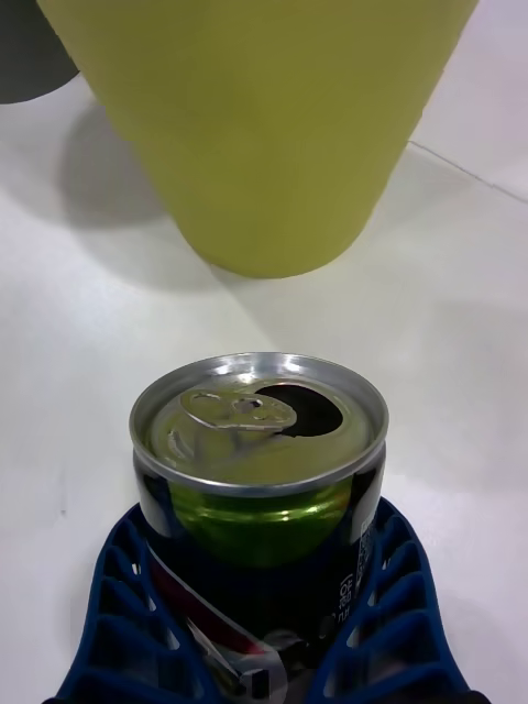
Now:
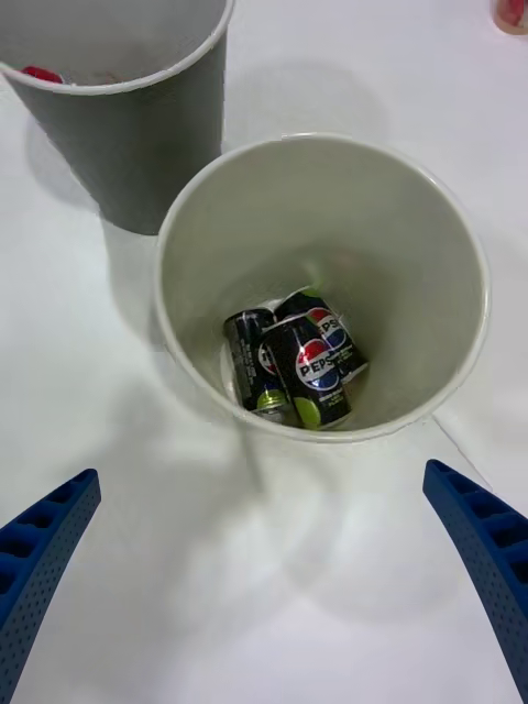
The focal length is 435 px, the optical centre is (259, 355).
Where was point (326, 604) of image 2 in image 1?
[441, 488]
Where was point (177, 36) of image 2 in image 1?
out of view
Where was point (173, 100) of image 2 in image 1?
out of view
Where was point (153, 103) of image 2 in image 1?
out of view
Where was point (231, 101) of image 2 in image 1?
out of view
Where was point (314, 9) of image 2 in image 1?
out of view
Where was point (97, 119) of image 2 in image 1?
out of view
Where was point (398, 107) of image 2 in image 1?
out of view
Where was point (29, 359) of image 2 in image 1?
out of view
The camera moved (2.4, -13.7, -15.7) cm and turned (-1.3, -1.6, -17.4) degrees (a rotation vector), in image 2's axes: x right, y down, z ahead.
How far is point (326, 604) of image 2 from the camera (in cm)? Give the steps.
In image 1: (441, 488)
Lens distortion: small
Corrected for the turn = (441, 488) rotated by (1.3, 1.6, 17.4) degrees = (407, 529)
Parallax in x = 407 - 326 = 81 px
Pixels from centre = 407 - 259 = 148 px
Depth = (focal length · move right - pixels from centre · move ahead) / parallax = (435 · 2.4 - 148 · (-15.7)) / 81 = (1044 - (-2323.6)) / 81 = 3367.6 / 81 = 41.6 cm
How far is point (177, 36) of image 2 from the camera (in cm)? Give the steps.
In image 1: out of view, so can't triangulate
Depth by eye ≈ 40.2 cm
